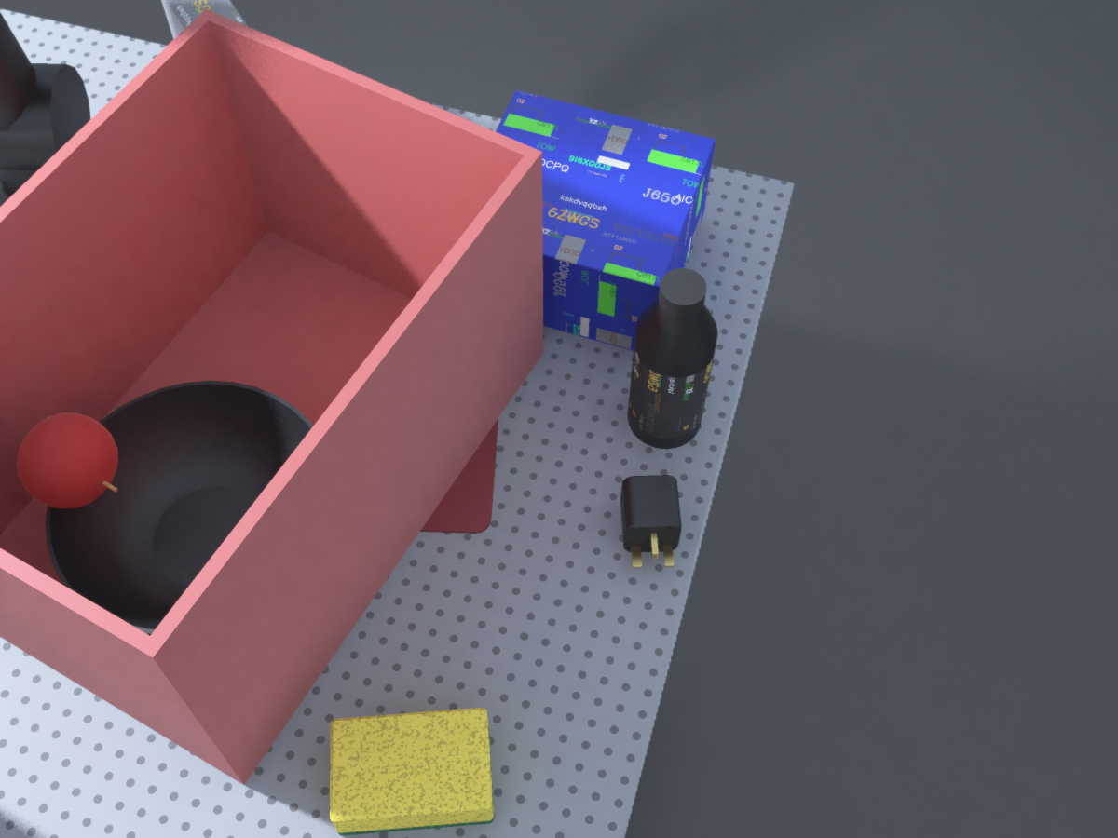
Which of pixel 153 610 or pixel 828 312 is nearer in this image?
pixel 153 610

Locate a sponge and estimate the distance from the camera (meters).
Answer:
(410, 771), 0.783 meters

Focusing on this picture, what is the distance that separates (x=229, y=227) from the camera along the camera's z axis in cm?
99.1

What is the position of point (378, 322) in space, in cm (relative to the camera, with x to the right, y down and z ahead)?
(-13.9, -7.5, 99.7)

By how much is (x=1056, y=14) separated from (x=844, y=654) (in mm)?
1242

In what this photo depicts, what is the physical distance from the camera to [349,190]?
0.932 m

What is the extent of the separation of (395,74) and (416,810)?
61.04 inches

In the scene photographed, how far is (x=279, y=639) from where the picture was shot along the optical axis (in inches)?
29.94

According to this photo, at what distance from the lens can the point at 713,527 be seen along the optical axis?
1.664m

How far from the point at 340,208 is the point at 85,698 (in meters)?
0.388

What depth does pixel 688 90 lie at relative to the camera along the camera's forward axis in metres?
2.075

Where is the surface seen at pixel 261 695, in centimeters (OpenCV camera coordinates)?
(-17.8, 16.5, 77.2)

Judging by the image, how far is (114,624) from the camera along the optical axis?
634mm

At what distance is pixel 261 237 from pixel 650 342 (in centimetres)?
36.6

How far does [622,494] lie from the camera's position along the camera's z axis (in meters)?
0.888

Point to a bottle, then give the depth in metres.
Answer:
(672, 362), 0.851 metres

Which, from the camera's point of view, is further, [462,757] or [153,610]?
[153,610]

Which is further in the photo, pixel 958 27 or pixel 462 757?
pixel 958 27

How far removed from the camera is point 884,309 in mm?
1849
